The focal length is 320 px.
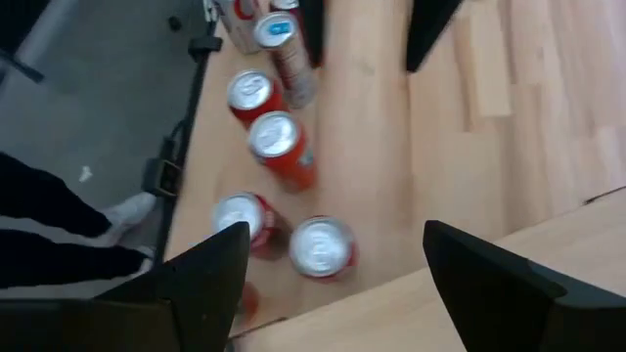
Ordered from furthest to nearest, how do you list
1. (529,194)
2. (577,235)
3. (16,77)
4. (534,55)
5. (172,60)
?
1. (16,77)
2. (172,60)
3. (534,55)
4. (529,194)
5. (577,235)

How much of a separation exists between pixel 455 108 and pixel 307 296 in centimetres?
32.8

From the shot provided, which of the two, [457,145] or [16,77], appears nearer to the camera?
[457,145]

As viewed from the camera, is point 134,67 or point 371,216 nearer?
point 371,216

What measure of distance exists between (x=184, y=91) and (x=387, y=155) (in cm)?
141.3

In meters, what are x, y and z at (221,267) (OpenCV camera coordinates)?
(-0.023, 0.023, 0.081)

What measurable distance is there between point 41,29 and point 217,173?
223.9cm

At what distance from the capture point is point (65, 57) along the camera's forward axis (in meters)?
1.80

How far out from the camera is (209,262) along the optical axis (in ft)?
0.24

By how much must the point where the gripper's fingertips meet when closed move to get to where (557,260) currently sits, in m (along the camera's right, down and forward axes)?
(0.177, 0.044, 0.128)

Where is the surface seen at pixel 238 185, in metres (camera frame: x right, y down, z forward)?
(-0.105, 0.010, 0.461)

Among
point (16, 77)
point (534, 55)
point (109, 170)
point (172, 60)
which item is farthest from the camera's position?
point (16, 77)

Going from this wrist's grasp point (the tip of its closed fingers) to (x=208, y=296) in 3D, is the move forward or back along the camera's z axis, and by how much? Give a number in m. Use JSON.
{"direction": "back", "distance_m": 0.035}

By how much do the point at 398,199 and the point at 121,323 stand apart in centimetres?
39.9

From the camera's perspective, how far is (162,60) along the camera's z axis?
1666 millimetres

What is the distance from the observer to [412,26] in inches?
7.01

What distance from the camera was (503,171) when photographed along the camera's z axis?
408 millimetres

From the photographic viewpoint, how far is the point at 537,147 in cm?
41.1

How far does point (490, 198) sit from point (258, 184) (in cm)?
30.9

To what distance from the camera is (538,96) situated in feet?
1.42

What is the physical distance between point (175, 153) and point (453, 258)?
1.544ft

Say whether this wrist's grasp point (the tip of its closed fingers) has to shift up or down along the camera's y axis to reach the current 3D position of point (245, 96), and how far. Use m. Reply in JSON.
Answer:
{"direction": "up", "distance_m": 0.112}

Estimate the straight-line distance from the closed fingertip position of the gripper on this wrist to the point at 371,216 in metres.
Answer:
0.32

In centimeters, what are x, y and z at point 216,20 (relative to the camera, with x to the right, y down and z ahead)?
(-17.1, -28.9, 57.5)

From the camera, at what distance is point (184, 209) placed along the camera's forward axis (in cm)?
46.2

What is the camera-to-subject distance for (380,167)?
436 millimetres
